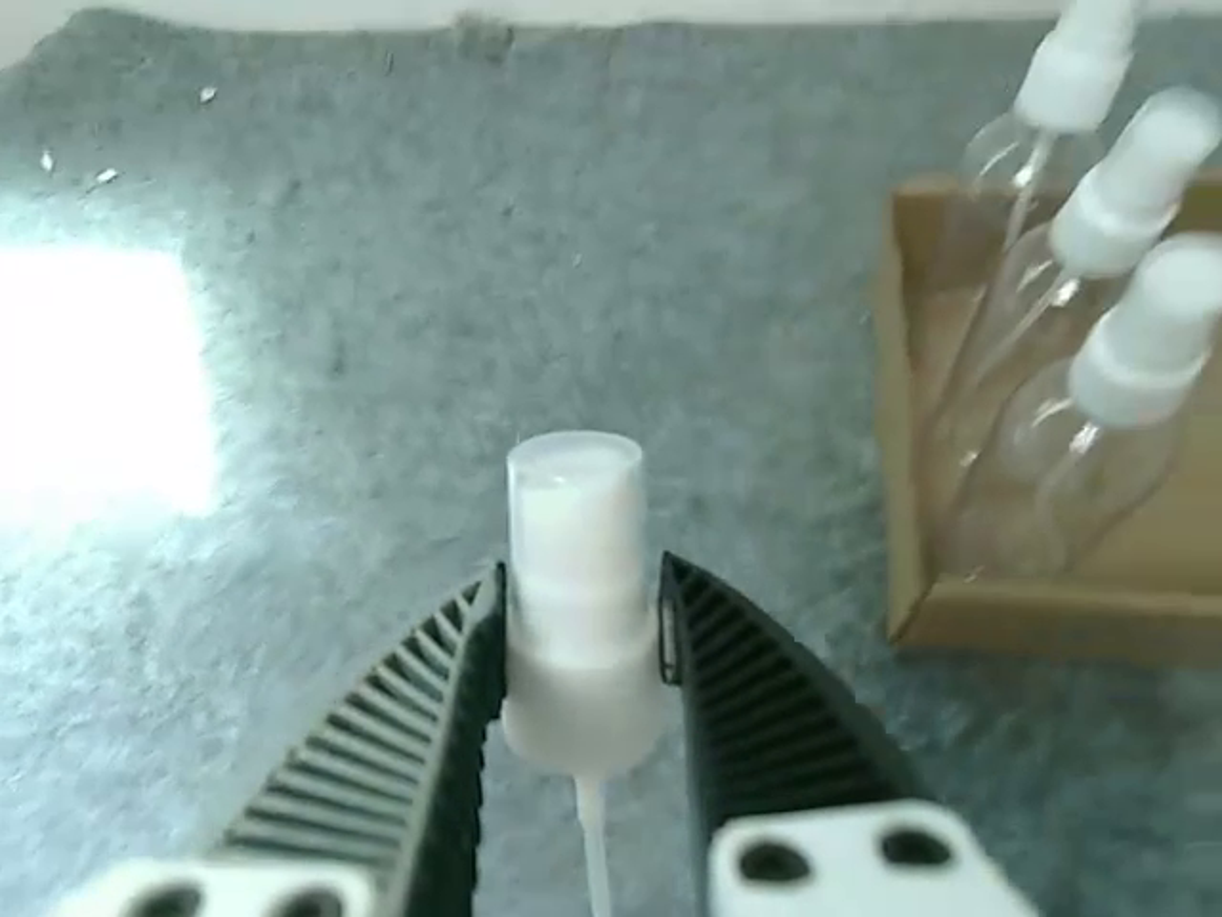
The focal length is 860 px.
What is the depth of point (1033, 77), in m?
0.234
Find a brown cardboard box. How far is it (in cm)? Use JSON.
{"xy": [1142, 600], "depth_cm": 21.9}
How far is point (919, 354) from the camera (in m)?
0.309
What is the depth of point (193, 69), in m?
0.390
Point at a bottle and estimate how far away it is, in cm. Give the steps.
Location: (1083, 440)
Edges: (1047, 369), (1162, 480)
Apparent size = √((1162 - 1047)² + (480 - 369)²) = 160 px
Physical size ≈ 3.9 cm
Distance from the camera = focal length × physical size / apparent size = 860 × 3.9 / 160 = 21.0 cm
